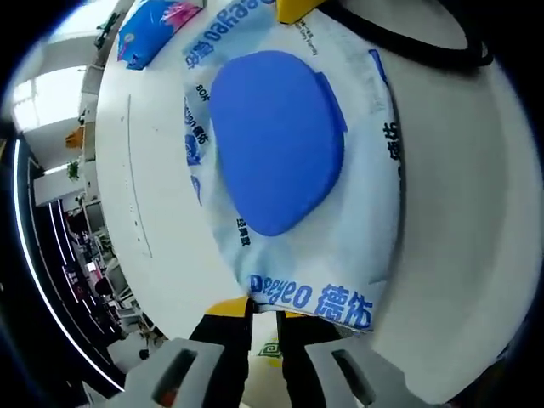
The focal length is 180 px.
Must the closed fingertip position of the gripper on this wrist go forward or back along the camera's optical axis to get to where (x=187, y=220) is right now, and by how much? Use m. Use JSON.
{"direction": "forward", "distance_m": 0.040}

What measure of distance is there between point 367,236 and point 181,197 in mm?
160

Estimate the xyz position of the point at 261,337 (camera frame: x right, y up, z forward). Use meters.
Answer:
(-0.009, -0.136, 0.162)

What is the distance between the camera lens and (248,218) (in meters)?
0.093

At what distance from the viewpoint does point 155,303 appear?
397mm

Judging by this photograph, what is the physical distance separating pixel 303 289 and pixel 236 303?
38mm

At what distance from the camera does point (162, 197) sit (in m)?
0.182

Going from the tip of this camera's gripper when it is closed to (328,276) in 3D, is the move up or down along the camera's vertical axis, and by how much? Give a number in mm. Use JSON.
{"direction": "up", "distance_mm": 21}

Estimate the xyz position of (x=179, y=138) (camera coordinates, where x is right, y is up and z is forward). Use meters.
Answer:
(-0.083, 0.068, 0.141)

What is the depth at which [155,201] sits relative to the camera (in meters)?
0.198

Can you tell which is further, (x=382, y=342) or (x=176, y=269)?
(x=176, y=269)

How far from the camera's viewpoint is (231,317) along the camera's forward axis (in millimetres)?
77

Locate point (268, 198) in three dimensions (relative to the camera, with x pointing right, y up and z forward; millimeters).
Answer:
(-1, 7, 86)

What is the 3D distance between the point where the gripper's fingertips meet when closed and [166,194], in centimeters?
14.3

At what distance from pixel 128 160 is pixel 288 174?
30.3 centimetres

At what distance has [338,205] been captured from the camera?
0.229ft

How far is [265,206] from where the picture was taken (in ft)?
0.287

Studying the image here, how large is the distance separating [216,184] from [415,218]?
0.377 ft

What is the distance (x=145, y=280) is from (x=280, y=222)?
0.470 meters

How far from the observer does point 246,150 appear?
0.281ft

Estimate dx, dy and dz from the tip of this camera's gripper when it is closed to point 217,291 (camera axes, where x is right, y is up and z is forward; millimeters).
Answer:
(-54, -33, 50)

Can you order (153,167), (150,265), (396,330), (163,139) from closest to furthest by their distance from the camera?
(396,330) < (163,139) < (153,167) < (150,265)

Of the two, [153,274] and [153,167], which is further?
[153,274]

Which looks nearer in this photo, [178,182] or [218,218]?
[218,218]

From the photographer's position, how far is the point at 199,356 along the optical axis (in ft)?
0.153

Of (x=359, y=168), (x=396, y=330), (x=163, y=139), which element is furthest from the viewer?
(x=163, y=139)

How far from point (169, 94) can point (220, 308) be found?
19.9 cm
